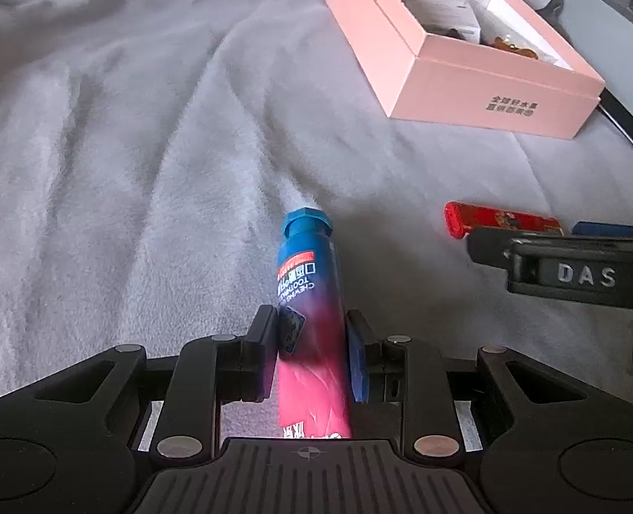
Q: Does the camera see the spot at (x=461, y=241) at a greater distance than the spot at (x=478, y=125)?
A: No
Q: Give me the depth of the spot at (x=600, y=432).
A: 59 millimetres
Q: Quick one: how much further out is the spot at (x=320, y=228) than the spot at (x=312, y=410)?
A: 58 millimetres
